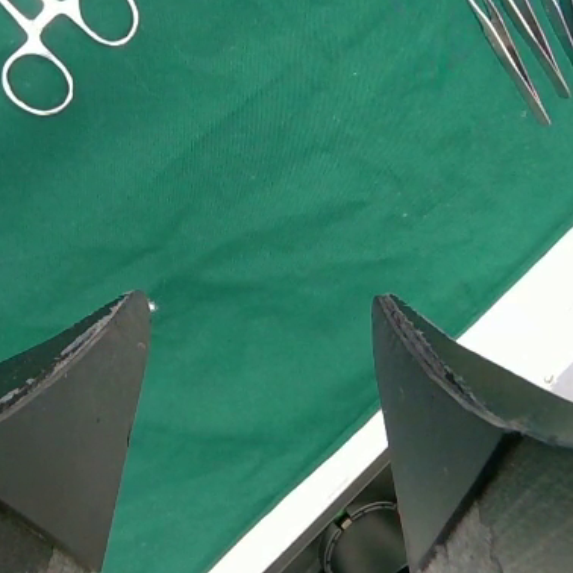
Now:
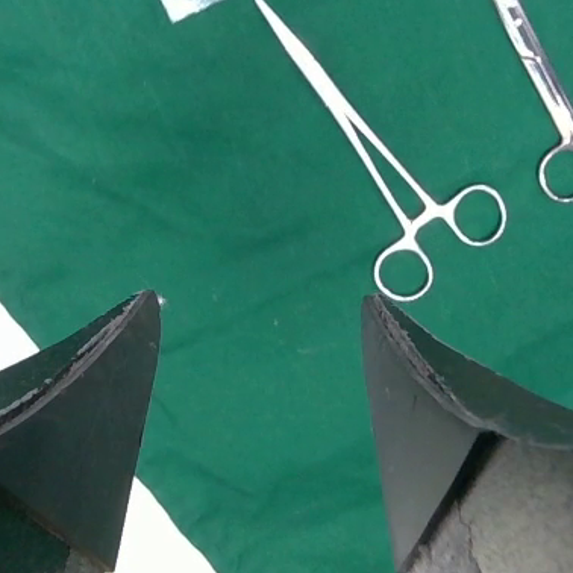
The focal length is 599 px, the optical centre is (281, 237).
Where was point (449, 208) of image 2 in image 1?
[71, 4]
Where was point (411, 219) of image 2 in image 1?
[30, 18]
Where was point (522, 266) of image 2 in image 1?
[166, 63]
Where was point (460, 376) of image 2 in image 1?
on the gripper
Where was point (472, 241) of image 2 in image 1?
[107, 41]
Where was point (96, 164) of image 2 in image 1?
out of view
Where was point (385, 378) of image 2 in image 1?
on the gripper
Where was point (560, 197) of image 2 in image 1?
out of view
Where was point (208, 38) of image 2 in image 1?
out of view
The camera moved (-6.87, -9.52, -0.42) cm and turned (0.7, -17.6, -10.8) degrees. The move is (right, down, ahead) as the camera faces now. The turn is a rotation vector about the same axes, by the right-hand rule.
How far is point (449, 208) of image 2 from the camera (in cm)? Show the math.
Same point in image 1: (71, 4)
Lens distortion: small
Corrected for the turn = (71, 4) rotated by (-0.7, 17.6, 10.8) degrees = (306, 6)
Shift in y = 6 - 208 = -202 px
Pixels from centre = 6 - 237 = -231 px
Depth = (focal length · move down - pixels from centre · move ahead) / shift = (599 · (-9.52) - (-231) · (-0.42)) / (-202) = (-5702.48 - 97.02) / (-202) = -5799.5 / (-202) = 28.7 cm
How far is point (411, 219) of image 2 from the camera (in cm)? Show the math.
Same point in image 1: (30, 18)
Lens distortion: small
Corrected for the turn = (30, 18) rotated by (-0.7, 17.6, 10.8) degrees = (267, 17)
Shift in y = 17 - 219 = -202 px
Pixels from centre = 17 - 237 = -220 px
Depth = (focal length · move down - pixels from centre · move ahead) / shift = (599 · (-9.52) - (-220) · (-0.42)) / (-202) = (-5702.48 - 92.4) / (-202) = -5794.88 / (-202) = 28.7 cm
